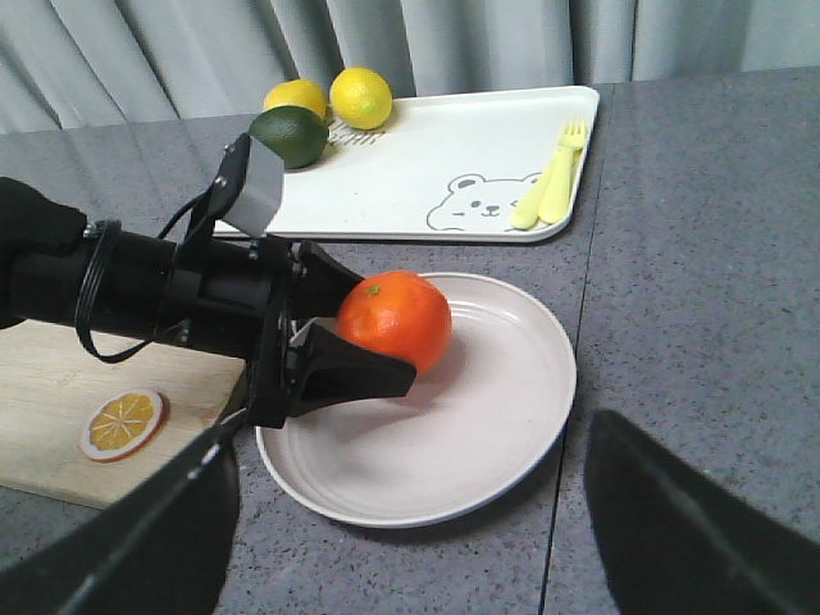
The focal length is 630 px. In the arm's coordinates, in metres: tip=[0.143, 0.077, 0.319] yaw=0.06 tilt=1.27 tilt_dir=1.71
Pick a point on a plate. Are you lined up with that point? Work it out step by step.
Plate: at (513, 424)
Going straight down, the gripper lands: below the image
Offset right in the image ≈ 0.005 m
Offset up in the image ≈ 0.168 m
Image right, in the arm's axes = (cos(yaw), sin(yaw)) = (cos(0.06), sin(0.06)) = (0.998, 0.060)
Image up, in the arm's axes = (-sin(yaw), cos(yaw)) = (-0.060, 0.998)
Move = offset right · image right + offset up · image up = 0.005 · (0.998, 0.060) + 0.168 · (-0.060, 0.998) = (-0.005, 0.168) m
Target = tip + move = (0.143, 0.077) + (-0.005, 0.168) = (0.138, 0.245) m
Length of the move = √((-0.005)² + 0.168²) = 0.168 m
Lined up (within 0.02 m)? 0.168 ≥ 0.02, so no
